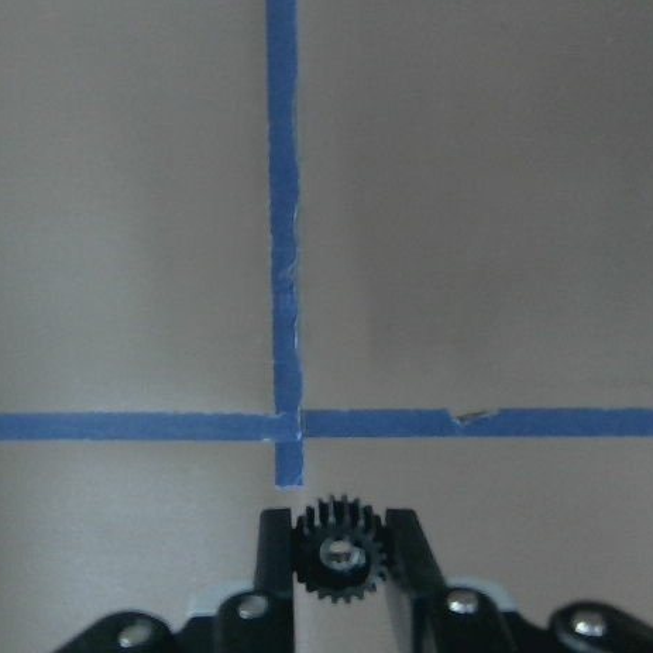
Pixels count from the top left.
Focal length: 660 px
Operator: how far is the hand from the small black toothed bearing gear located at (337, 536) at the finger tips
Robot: 1.2 cm
